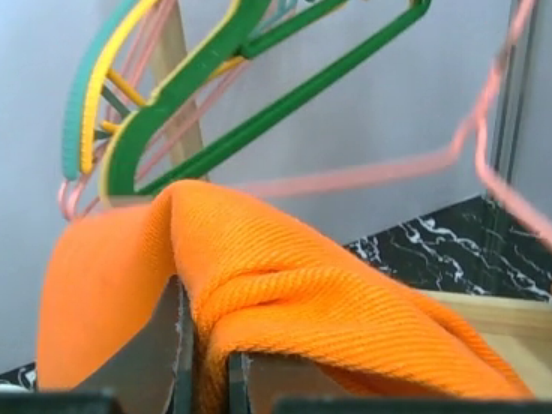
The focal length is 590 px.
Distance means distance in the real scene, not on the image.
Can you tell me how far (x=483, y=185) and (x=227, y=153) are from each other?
0.655 metres

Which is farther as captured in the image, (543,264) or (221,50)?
(543,264)

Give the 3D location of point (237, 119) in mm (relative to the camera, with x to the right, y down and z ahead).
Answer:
(-49, -109, 729)

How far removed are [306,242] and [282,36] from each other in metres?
0.367

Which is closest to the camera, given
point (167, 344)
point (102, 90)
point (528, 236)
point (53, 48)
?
point (167, 344)

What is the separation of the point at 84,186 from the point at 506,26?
2.228 ft

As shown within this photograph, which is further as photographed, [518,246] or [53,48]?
[518,246]

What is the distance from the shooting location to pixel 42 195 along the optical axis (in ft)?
2.164

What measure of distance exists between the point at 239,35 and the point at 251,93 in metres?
0.295

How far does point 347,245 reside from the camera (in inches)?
36.42

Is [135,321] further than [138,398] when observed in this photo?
Yes

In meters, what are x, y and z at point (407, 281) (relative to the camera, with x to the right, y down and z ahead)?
(0.183, 0.105, 0.840)

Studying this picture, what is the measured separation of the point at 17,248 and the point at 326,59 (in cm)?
44.5

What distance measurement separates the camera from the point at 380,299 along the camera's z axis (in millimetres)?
109

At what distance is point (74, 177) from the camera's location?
389 millimetres

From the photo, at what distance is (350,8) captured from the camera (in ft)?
2.377

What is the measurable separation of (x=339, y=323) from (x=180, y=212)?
0.180 feet

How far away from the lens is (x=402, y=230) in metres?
0.942

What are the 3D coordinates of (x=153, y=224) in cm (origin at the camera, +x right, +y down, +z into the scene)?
(-3.3, 0.5, 15.5)

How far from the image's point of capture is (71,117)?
1.258 ft

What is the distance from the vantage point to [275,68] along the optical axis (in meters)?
0.719

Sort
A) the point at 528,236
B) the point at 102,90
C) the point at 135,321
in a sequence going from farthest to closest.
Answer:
1. the point at 528,236
2. the point at 102,90
3. the point at 135,321

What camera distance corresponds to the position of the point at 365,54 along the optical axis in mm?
571
